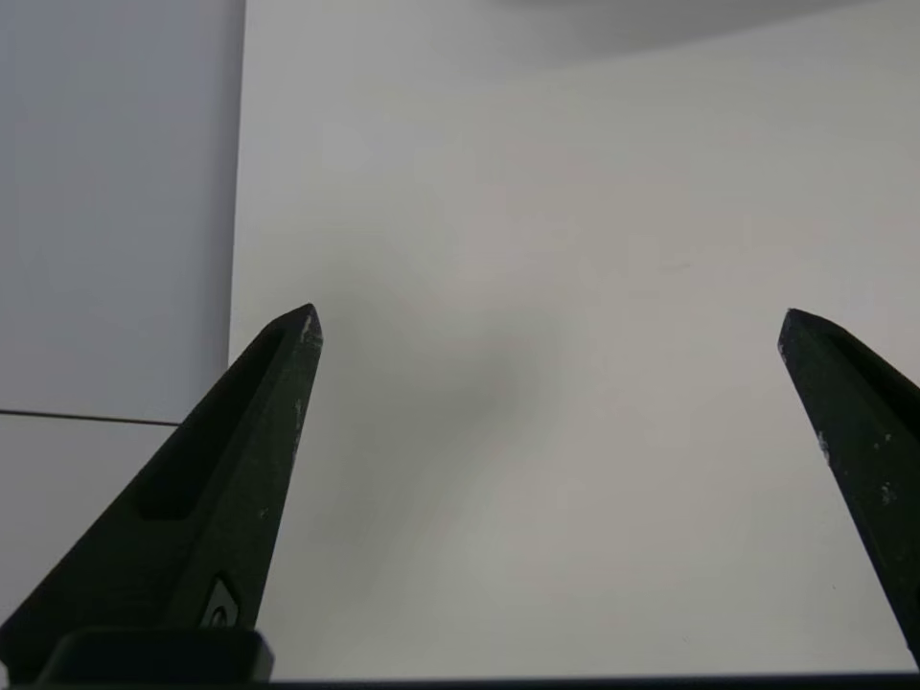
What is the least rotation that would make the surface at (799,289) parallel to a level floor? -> 0°
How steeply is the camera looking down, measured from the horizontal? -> 66°
